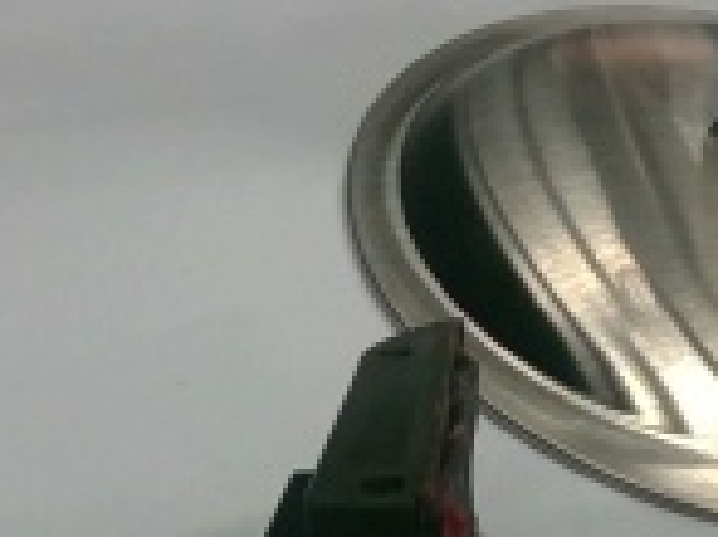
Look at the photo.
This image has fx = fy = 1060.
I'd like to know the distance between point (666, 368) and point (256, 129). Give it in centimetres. About 9.2 centimetres.
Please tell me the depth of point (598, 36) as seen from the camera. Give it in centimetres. 23.0 centimetres or so.
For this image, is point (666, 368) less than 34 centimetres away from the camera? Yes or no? yes
